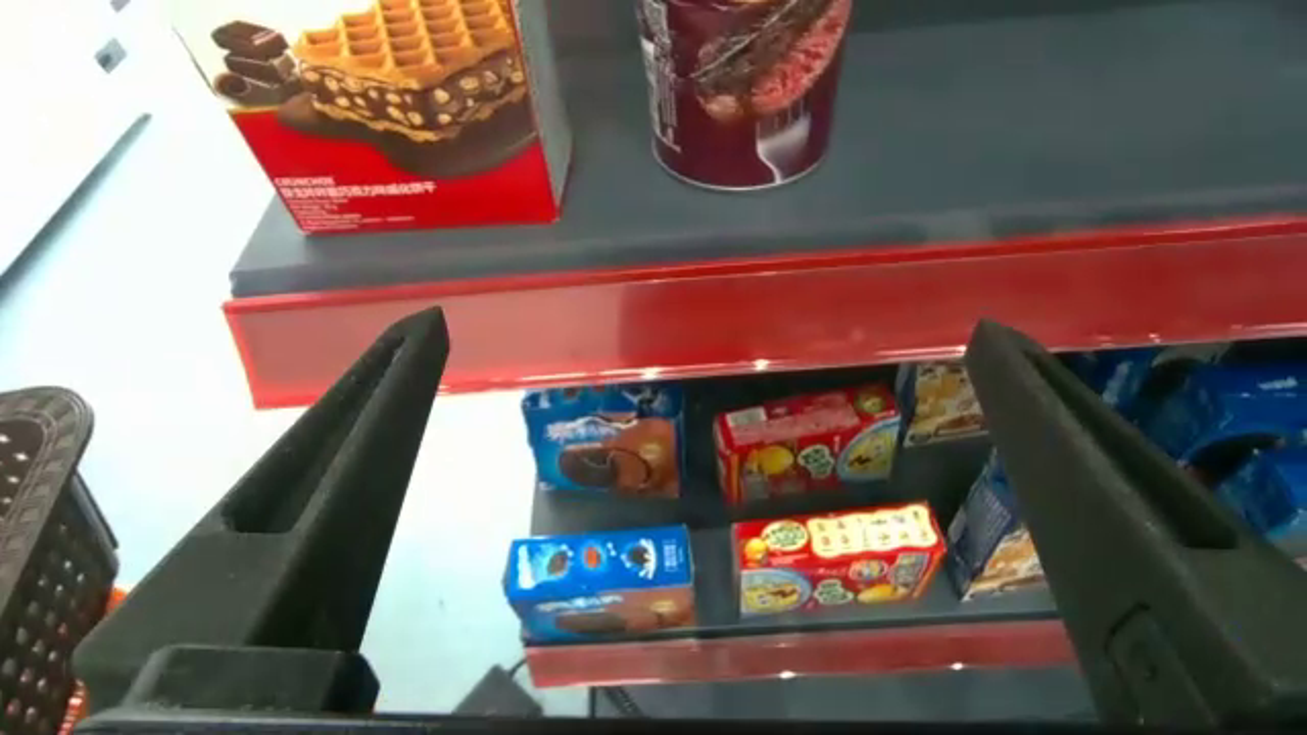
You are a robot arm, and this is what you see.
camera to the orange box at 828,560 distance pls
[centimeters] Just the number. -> 46
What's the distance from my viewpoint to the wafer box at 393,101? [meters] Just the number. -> 0.19
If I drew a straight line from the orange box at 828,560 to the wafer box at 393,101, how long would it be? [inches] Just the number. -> 16
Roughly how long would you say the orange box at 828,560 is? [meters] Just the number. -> 0.14
